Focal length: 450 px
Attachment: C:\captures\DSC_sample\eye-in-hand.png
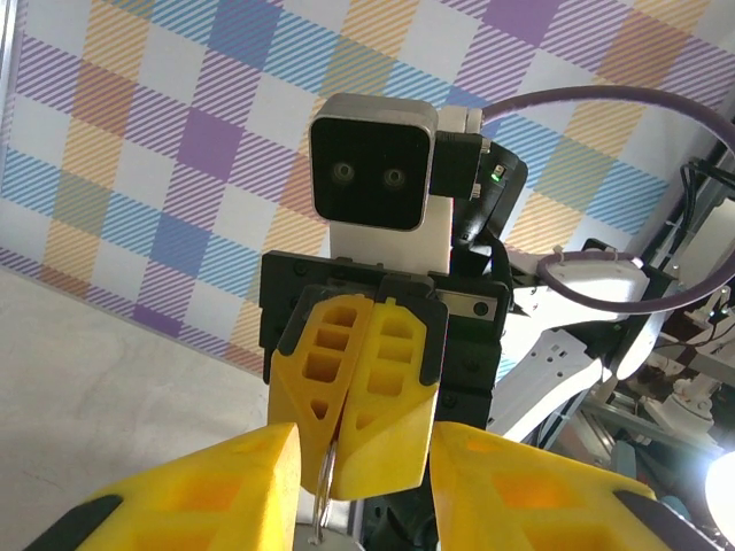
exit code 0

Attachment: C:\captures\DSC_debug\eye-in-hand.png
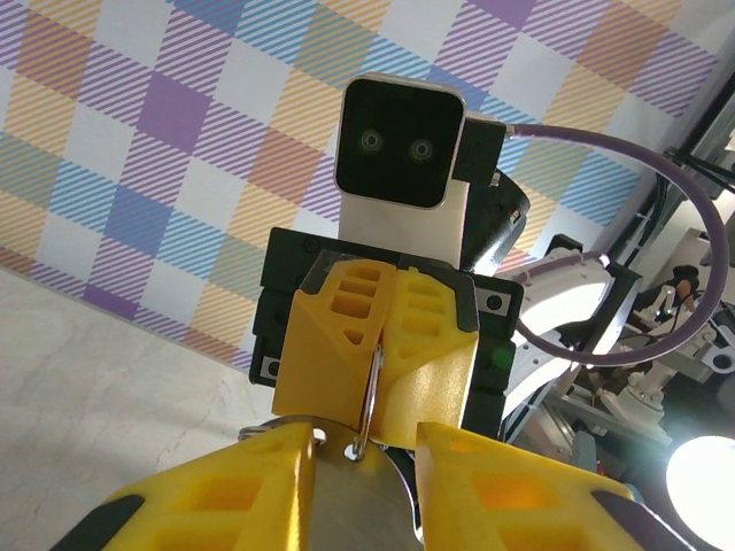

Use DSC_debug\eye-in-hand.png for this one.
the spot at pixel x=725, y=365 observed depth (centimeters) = 68.4
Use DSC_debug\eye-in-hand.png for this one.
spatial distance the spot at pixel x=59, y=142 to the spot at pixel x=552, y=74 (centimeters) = 72.3
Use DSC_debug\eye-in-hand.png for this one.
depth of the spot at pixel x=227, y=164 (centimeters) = 67.1
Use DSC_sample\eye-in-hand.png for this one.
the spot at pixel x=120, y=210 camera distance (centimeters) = 74.4
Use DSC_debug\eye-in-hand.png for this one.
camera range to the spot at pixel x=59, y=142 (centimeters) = 66.4
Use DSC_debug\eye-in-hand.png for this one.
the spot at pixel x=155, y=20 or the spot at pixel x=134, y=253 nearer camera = spot at pixel x=155, y=20
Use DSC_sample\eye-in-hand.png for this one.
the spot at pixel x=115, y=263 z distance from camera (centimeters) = 77.2
